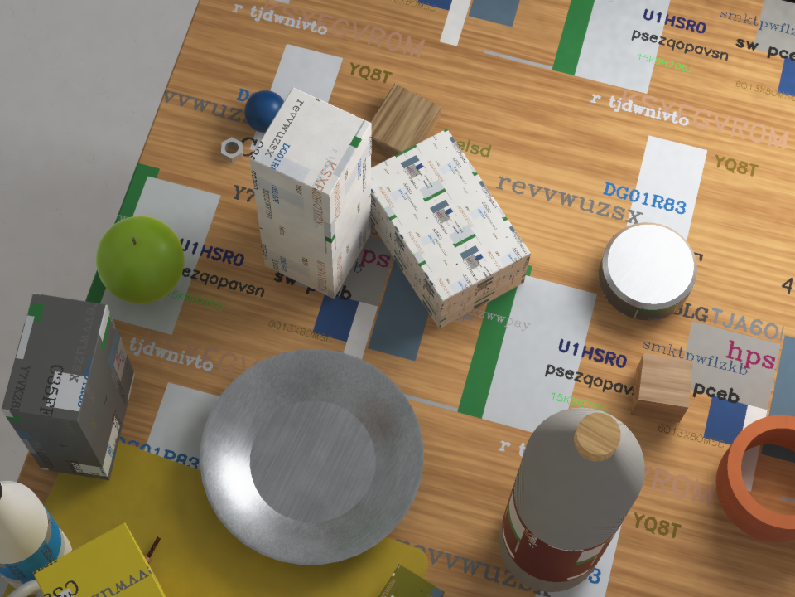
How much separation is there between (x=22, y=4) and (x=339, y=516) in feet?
4.475

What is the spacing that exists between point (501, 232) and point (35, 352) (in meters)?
0.417

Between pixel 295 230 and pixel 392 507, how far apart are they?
0.249m

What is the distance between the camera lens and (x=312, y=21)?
156.5 cm

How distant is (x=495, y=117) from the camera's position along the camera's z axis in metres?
1.530

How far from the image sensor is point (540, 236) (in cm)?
148.5

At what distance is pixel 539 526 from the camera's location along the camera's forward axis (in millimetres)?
1194

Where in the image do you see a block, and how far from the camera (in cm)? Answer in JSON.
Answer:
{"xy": [402, 122], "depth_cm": 149.8}

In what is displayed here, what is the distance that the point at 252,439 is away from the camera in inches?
55.18

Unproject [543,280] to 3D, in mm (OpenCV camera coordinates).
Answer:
(133, -16, 1469)

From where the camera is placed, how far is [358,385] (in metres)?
1.411

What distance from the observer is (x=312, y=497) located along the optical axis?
54.47 inches

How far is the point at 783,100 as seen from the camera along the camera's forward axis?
1543 millimetres

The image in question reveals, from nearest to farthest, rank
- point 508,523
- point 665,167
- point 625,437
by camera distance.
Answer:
point 625,437 < point 508,523 < point 665,167

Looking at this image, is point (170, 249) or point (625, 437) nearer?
point (625, 437)

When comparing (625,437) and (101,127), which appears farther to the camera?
(101,127)

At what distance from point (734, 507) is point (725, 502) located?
0.060ft

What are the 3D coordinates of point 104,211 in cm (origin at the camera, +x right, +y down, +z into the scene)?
(-42.5, -12.6, 233.8)

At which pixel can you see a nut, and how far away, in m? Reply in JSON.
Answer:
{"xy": [228, 144], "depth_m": 1.508}
